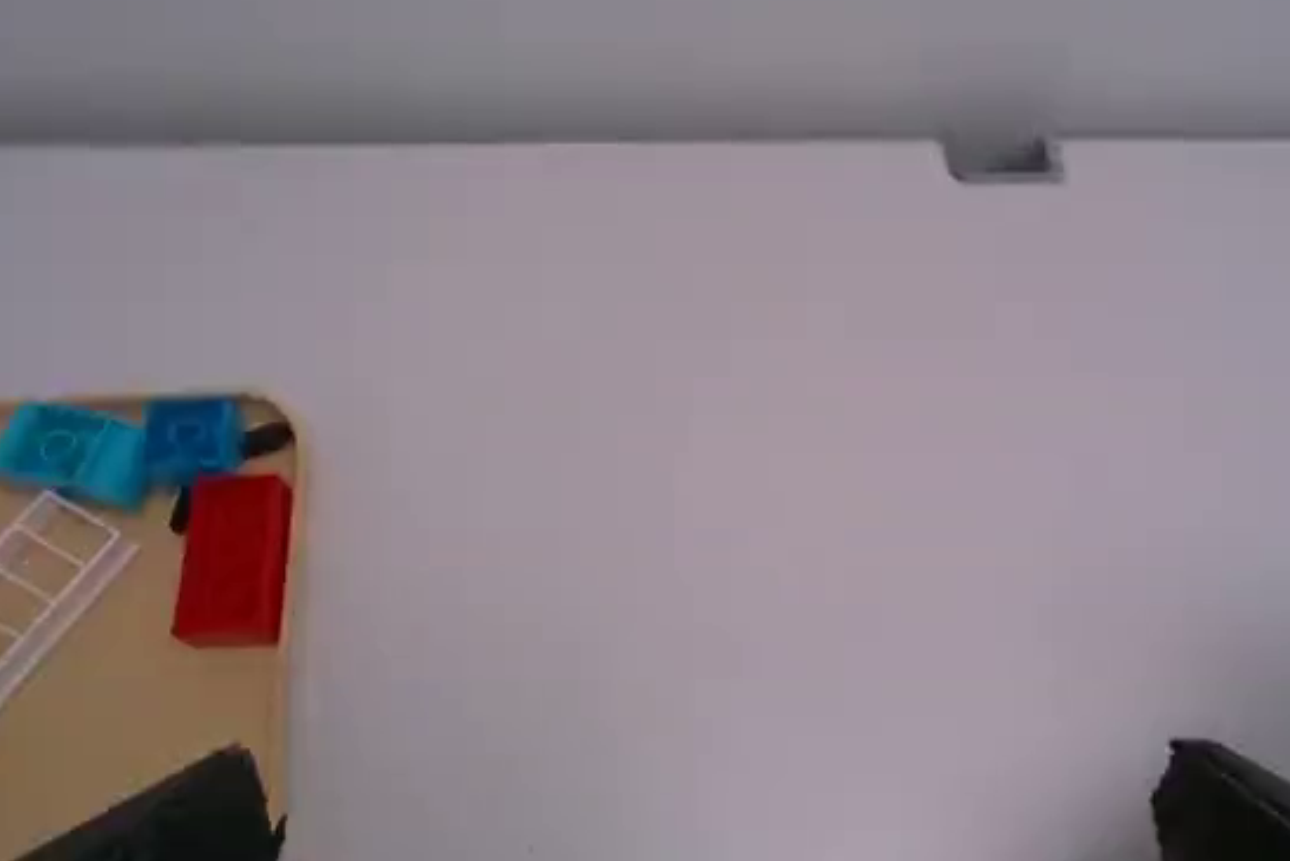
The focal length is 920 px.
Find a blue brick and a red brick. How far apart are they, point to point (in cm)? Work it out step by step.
Blue brick: at (192, 435), depth ≈ 37.0 cm
Red brick: at (234, 562), depth ≈ 35.3 cm
Difference across the image ≈ 5.6 cm
Depth difference = 37.0 − 35.3 = 1.7 cm
Distance = √(difference across the image² + depth difference²) = √(5.6² + 1.7²) = 5.9 cm
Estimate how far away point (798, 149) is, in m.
0.50
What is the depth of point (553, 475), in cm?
40.3
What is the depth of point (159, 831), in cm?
7.6
